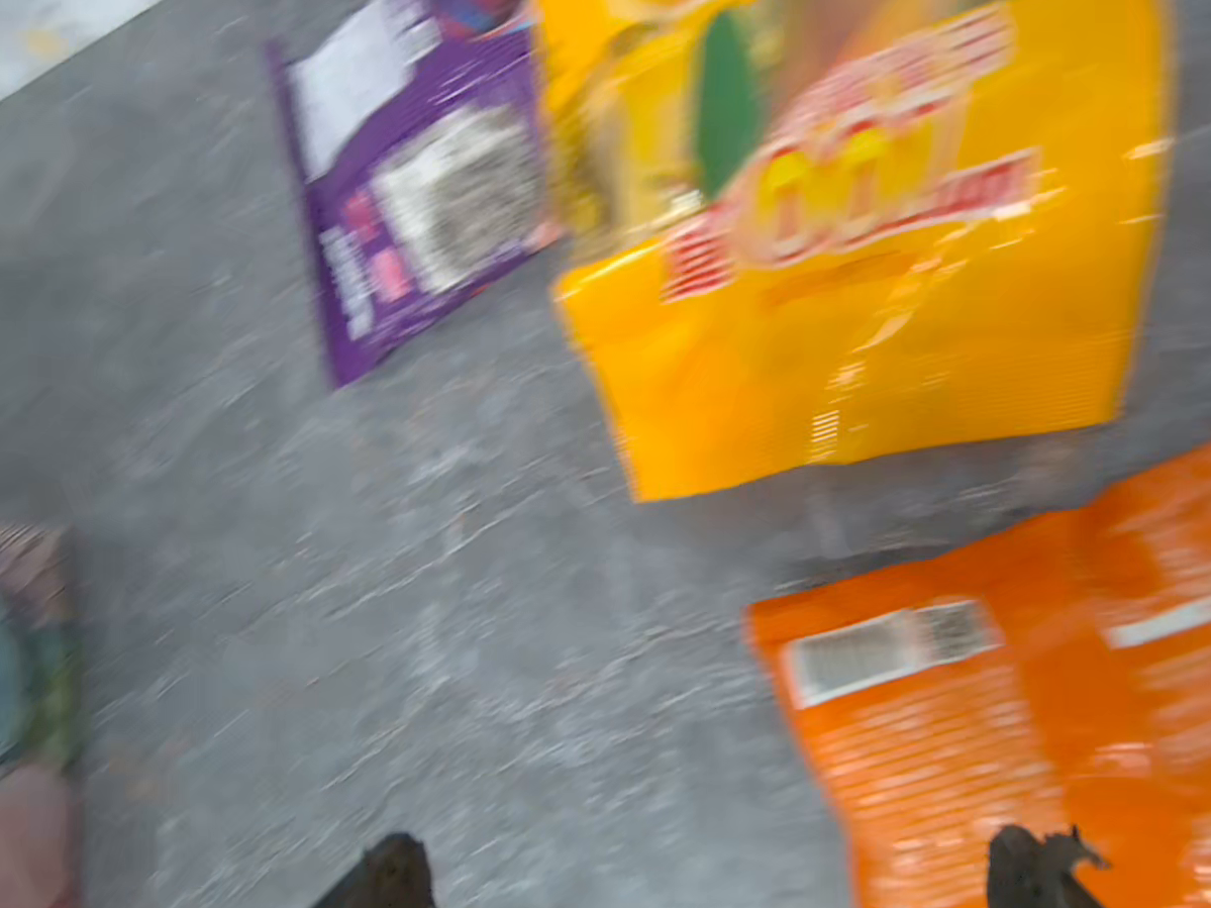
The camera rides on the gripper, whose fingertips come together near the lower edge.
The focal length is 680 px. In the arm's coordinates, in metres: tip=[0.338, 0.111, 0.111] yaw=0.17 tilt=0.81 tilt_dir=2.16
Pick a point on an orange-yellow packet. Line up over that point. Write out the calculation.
Orange-yellow packet: at (1135, 673)
Spot straight below the gripper: (818, 791)
Gap right in the image: about 0.067 m
Gap up in the image: about 0.025 m
Image right, in the arm's axes = (cos(yaw), sin(yaw)) = (cos(0.17), sin(0.17)) = (0.986, 0.169)
Image up, in the arm's axes = (-sin(yaw), cos(yaw)) = (-0.169, 0.986)
Move = gap right * image right + gap up * image up = 0.067 * (0.986, 0.169) + 0.025 * (-0.169, 0.986) = (0.062, 0.036) m
Goal = tip + move = (0.338, 0.111) + (0.062, 0.036) = (0.400, 0.147) m
Length of the move = sqrt(0.062^2 + 0.036^2) = 0.072 m
Lined up to begin with (within 0.02 m)? 0.072 >= 0.02, so no
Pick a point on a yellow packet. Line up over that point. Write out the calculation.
Yellow packet: at (860, 92)
Spot straight below the gripper: (818, 791)
Gap right in the image: about 0.028 m
Gap up in the image: about 0.129 m
Image right, in the arm's axes = (cos(yaw), sin(yaw)) = (cos(0.17), sin(0.17)) = (0.986, 0.169)
Image up, in the arm's axes = (-sin(yaw), cos(yaw)) = (-0.169, 0.986)
Move = gap right * image right + gap up * image up = 0.028 * (0.986, 0.169) + 0.129 * (-0.169, 0.986) = (0.006, 0.132) m
Goal = tip + move = (0.338, 0.111) + (0.006, 0.132) = (0.344, 0.243) m
Length of the move = sqrt(0.006^2 + 0.132^2) = 0.132 m
Lined up to begin with (within 0.02 m)? 0.132 >= 0.02, so no
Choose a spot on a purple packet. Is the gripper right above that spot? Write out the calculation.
Purple packet: at (408, 109)
Spot straight below the gripper: (818, 791)
Gap right in the image: about -0.136 m
Gap up in the image: about 0.213 m
Image right, in the arm's axes = (cos(yaw), sin(yaw)) = (cos(0.17), sin(0.17)) = (0.986, 0.169)
Image up, in the arm's axes = (-sin(yaw), cos(yaw)) = (-0.169, 0.986)
Move = gap right * image right + gap up * image up = -0.136 * (0.986, 0.169) + 0.213 * (-0.169, 0.986) = (-0.170, 0.187) m
Goal = tip + move = (0.338, 0.111) + (-0.170, 0.187) = (0.168, 0.298) m
Length of the move = sqrt((-0.170)^2 + 0.187^2) = 0.253 m
Lined up (within 0.02 m)? 0.253 >= 0.02, so no
